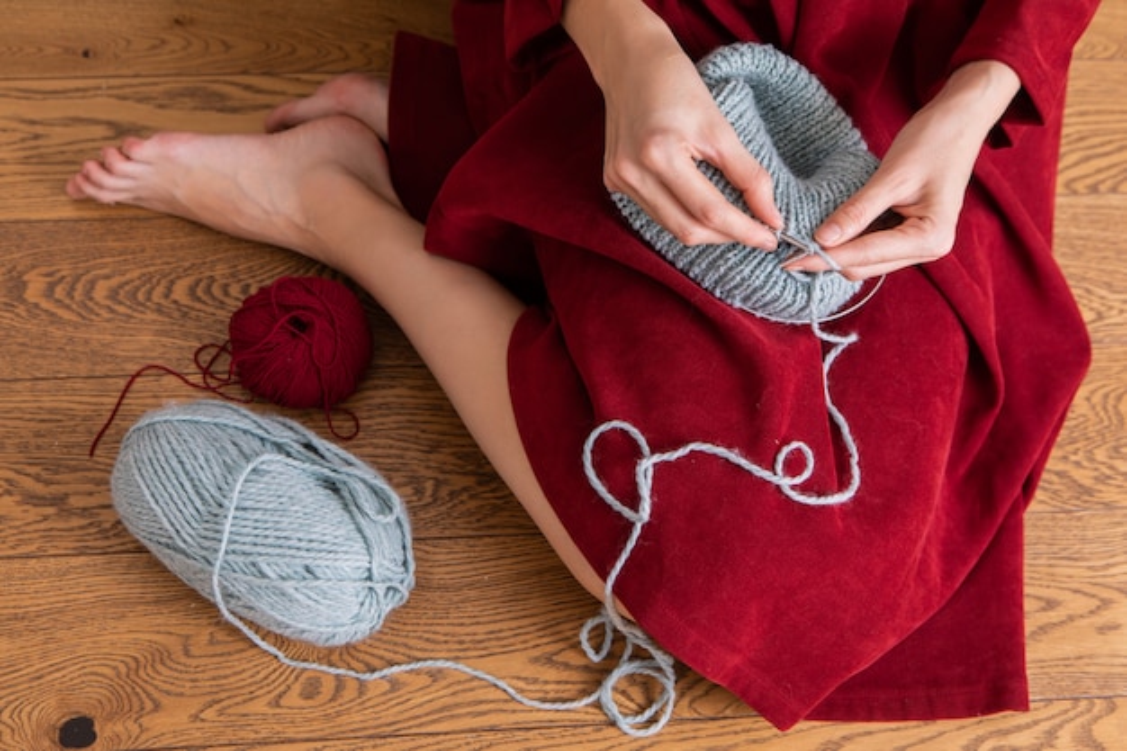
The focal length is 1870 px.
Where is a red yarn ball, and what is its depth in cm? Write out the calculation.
Location: (301, 343)
Endpoints: (231, 344), (371, 341)
Apparent size = sqrt((371 - 231)^2 + (344 - 341)^2) = 140 px
True size: about 10.1 cm
Distance from the camera = focal length * true size / apparent size = 1870 * 10.1 / 140 = 134.9 cm
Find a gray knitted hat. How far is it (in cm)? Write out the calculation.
Location: (796, 173)
Endpoints: (760, 314), (782, 54)
Apparent size = sqrt((782 - 760)^2 + (314 - 54)^2) = 261 px
True size: about 16.8 cm
Distance from the camera = focal length * true size / apparent size = 1870 * 16.8 / 261 = 120.4 cm
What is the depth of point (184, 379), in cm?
137.4
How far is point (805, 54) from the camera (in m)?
1.251
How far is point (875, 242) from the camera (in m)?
1.168
